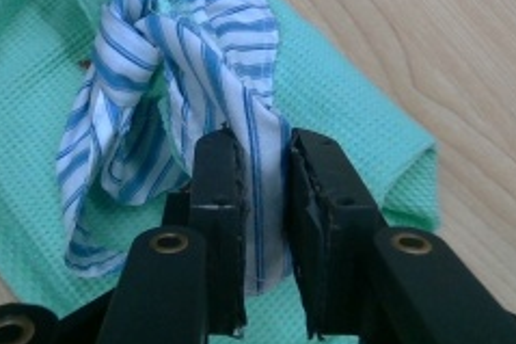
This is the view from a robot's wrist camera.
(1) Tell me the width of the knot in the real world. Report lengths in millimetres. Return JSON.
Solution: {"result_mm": 14}
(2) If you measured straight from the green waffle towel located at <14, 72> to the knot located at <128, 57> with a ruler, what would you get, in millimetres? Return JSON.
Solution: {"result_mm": 93}
